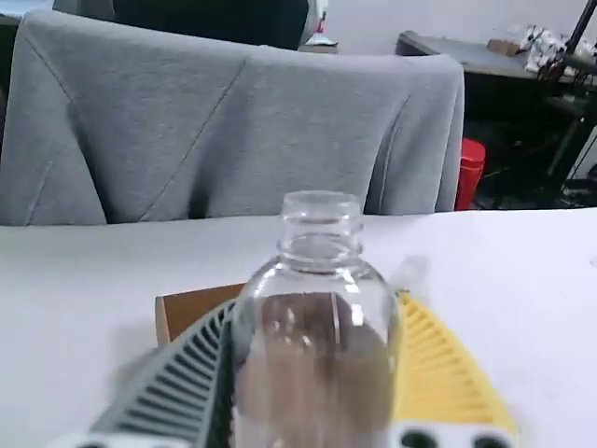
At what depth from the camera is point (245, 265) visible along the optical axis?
436mm

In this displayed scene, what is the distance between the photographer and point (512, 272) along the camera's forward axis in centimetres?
50.5

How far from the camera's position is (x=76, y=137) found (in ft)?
1.33

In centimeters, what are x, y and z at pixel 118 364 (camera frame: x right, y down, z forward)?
(-13.7, 10.4, 31.8)

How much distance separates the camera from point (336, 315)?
9.3cm

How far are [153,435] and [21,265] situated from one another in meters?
0.39

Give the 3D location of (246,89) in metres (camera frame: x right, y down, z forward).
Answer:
(-0.050, -0.129, 0.400)

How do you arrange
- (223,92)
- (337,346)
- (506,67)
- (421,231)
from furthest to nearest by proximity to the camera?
(506,67)
(421,231)
(223,92)
(337,346)

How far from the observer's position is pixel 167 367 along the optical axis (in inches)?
3.58

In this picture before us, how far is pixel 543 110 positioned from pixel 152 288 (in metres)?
2.21

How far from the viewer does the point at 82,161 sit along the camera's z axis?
0.42 m

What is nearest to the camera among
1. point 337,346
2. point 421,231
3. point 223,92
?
point 337,346

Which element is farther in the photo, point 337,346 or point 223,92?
point 223,92

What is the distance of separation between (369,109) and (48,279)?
354mm

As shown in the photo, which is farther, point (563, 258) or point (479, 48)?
point (479, 48)

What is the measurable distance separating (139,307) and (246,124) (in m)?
0.20

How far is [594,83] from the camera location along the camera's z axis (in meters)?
1.85

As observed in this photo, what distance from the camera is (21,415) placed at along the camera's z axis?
0.903 ft

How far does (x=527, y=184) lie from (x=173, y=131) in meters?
2.17

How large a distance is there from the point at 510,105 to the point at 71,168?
2.19 metres

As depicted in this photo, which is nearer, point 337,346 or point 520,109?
point 337,346

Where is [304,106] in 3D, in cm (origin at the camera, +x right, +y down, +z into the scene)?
(0.5, -12.0, 42.7)

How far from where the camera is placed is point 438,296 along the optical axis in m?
0.44
